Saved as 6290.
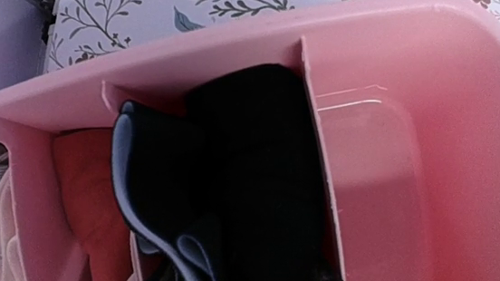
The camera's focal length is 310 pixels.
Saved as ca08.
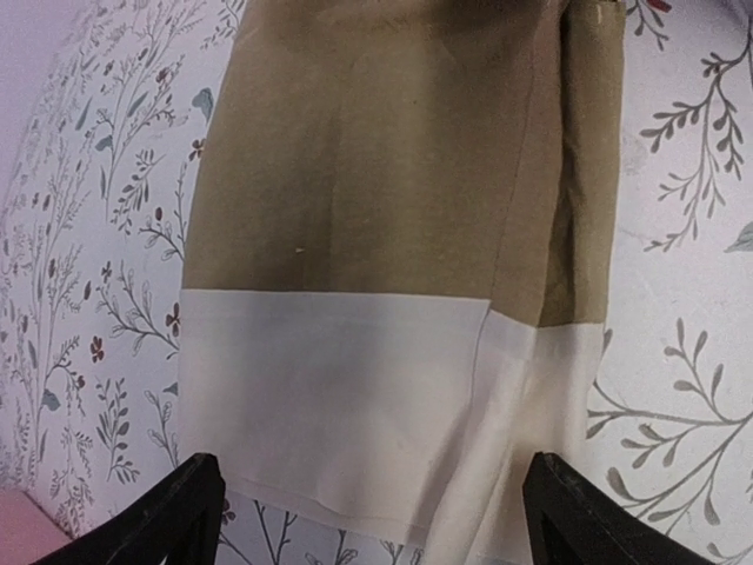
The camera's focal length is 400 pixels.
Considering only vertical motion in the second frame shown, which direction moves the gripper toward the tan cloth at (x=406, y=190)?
up
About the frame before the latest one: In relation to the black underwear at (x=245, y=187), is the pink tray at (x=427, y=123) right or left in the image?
right
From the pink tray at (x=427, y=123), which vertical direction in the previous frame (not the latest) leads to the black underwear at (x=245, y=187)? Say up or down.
down
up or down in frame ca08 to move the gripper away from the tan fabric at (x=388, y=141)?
down
